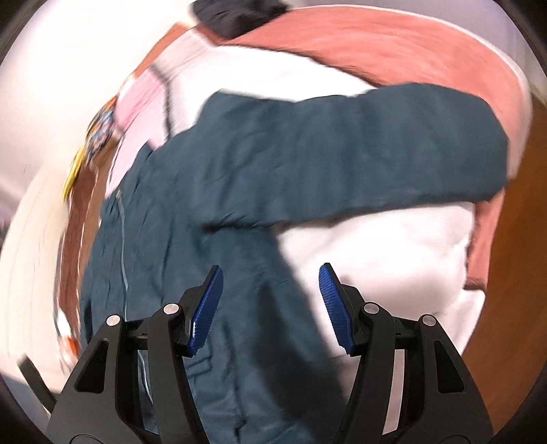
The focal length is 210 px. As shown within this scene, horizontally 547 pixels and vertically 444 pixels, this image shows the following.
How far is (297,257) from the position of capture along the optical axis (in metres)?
0.16

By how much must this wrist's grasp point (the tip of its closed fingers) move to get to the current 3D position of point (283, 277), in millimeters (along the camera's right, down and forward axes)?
(8, 9, 35)

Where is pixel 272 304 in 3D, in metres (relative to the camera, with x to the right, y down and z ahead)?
(0.001, 0.066, 0.155)

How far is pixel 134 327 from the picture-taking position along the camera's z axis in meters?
0.07

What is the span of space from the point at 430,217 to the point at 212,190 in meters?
0.21

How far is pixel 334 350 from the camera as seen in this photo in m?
0.12

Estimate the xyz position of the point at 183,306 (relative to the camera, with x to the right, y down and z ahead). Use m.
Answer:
(-0.038, 0.037, 0.079)

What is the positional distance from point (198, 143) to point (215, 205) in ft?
0.32

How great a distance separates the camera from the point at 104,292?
1.020ft

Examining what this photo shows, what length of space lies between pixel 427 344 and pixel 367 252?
3.64 inches

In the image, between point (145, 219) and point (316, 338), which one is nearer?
point (316, 338)

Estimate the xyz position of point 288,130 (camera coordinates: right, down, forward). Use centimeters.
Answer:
(1.9, -10.1, 22.3)

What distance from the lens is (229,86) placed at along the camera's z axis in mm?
372

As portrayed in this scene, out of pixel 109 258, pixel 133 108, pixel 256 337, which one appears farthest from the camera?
pixel 133 108

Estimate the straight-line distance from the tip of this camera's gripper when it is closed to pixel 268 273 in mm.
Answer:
42

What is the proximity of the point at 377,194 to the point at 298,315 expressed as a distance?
11.0 cm

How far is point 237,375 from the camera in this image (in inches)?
5.61

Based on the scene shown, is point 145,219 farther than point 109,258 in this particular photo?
No

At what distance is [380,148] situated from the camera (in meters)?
0.16

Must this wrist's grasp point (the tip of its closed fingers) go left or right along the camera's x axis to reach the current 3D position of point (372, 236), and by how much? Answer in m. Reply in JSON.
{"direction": "right", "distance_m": 0.071}

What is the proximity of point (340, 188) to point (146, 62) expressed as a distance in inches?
60.57

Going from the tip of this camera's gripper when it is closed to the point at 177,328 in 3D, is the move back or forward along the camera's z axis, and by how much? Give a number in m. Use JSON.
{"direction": "back", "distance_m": 0.062}

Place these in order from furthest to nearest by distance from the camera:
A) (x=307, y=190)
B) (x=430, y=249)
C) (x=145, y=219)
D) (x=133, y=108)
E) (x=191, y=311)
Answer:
1. (x=133, y=108)
2. (x=145, y=219)
3. (x=307, y=190)
4. (x=430, y=249)
5. (x=191, y=311)

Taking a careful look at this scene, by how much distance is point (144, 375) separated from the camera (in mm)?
187

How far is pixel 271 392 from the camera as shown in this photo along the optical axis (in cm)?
12.2

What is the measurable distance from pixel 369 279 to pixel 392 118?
0.16 metres

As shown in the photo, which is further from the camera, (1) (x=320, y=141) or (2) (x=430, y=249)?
(1) (x=320, y=141)
